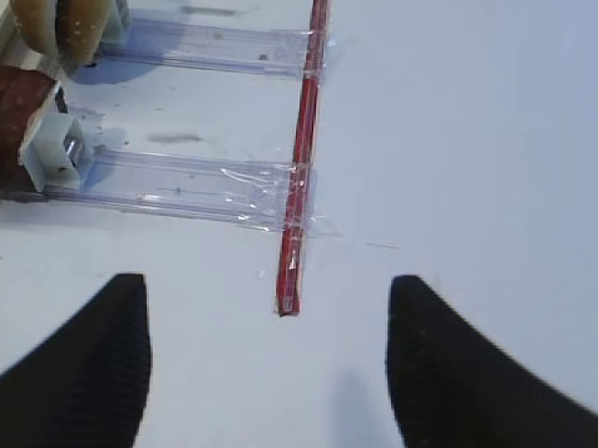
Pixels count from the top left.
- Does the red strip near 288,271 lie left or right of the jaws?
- right
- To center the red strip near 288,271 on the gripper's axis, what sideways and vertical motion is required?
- right: 1.1 centimeters, then down: 9.5 centimeters
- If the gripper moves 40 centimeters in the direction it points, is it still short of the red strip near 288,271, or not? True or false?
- false
